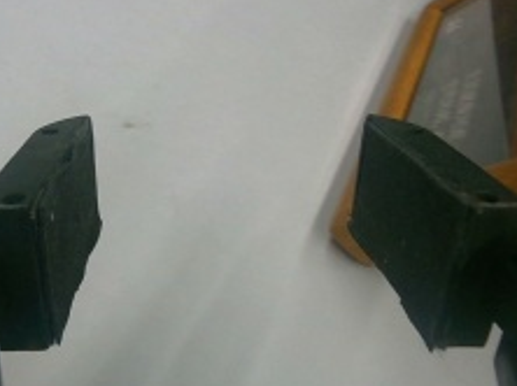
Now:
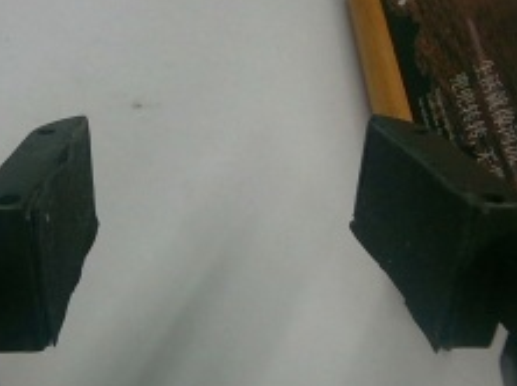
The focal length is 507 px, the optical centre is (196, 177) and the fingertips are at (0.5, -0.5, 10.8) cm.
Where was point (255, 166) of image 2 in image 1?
[240, 181]
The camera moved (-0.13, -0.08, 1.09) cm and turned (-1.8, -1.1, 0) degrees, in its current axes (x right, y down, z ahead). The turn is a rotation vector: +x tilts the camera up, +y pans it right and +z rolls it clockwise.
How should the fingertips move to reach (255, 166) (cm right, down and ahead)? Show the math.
Match in image 1: (240, 181)
Lens distortion: small
With the camera's turn undone = (240, 181) rotated by (1.8, 1.1, 0) degrees = (250, 165)
Shift in x = 250 − 255 = -5 px, too small to triangulate
Estimated depth ≈ 19.3 cm
Right of the camera = (x − centre x) × depth / focal length = (255 − 196) × 19.3 / 507 = 2.2 cm
Down from the camera = (y − centre y) × depth / focal length = (166 − 177) × 19.3 / 507 = -0.4 cm
Offset = (right, down, depth) − fingertips = (2.2, -0.4, 19.3) − (0.5, -0.5, 10.8) = (1.7, 0.1, 8.5) cm
Between the fingers? no
